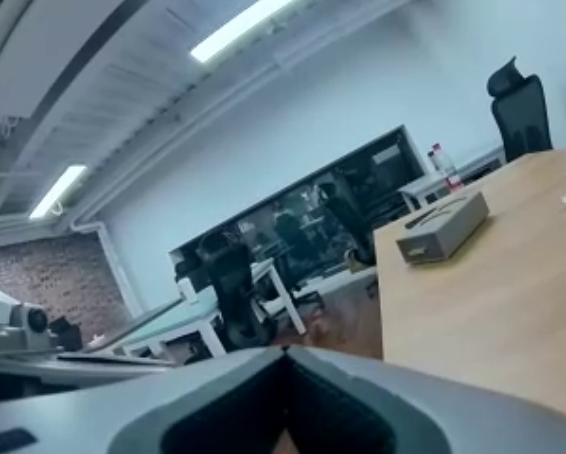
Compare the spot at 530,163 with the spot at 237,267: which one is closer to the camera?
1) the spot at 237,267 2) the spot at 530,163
2)
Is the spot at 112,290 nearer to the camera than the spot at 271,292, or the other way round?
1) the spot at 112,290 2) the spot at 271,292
2)
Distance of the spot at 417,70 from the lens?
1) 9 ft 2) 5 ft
1)
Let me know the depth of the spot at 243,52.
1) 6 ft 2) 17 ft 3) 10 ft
3)
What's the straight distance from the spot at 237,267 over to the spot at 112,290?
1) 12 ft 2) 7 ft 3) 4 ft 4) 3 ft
1)
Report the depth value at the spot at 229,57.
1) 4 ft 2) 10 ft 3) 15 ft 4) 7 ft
2)
